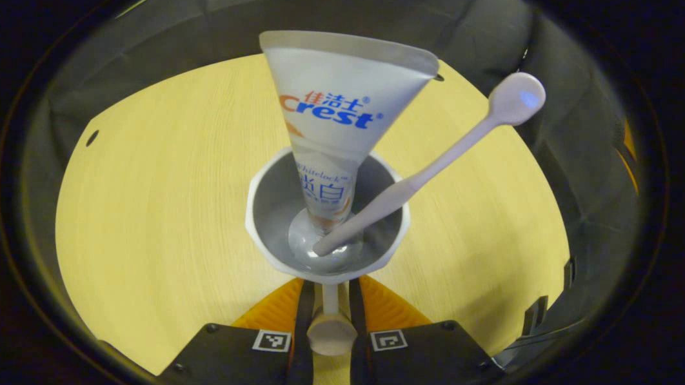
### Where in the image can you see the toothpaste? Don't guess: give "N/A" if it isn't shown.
(338, 109)

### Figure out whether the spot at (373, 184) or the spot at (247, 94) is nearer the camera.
the spot at (373, 184)

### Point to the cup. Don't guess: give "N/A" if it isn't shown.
(260, 213)

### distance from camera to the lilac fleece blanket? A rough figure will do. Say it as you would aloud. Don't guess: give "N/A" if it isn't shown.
N/A

